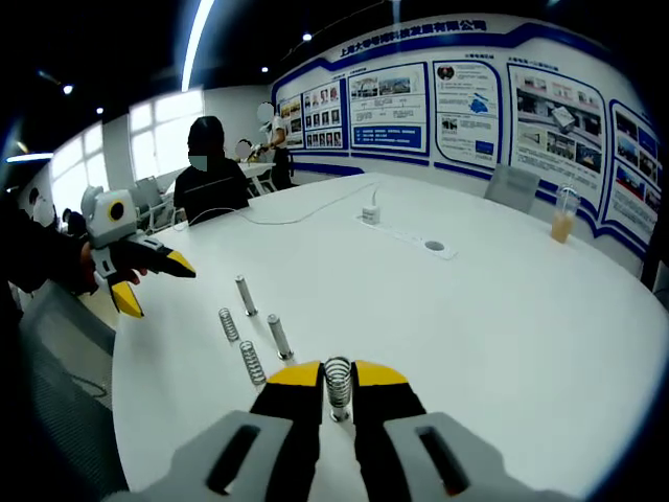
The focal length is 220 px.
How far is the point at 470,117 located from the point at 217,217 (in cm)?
211.7

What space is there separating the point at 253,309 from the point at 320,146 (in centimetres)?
359.5

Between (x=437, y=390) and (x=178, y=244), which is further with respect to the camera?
(x=178, y=244)

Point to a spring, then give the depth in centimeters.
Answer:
[337, 383], 11.1 centimeters

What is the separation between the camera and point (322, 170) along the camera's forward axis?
3.54 m

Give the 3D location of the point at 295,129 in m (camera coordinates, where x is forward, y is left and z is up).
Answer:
(3.655, 0.833, 2.472)

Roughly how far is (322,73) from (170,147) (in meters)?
3.13

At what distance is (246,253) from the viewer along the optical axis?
413mm

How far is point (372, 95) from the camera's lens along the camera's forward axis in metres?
2.12

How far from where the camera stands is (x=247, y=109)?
144.52 inches

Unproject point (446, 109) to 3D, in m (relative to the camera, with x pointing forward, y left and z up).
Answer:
(1.567, -1.037, 1.426)

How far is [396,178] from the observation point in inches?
41.01

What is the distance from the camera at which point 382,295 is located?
11.57 inches

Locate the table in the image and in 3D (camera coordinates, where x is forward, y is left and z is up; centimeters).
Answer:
(418, 314), at (25.7, -10.0, -7.1)

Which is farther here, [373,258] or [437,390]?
[373,258]

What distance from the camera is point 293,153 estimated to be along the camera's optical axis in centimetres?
403.8

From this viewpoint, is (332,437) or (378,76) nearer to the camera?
(332,437)

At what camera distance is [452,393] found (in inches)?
6.25

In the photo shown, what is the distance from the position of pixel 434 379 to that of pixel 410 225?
0.39m
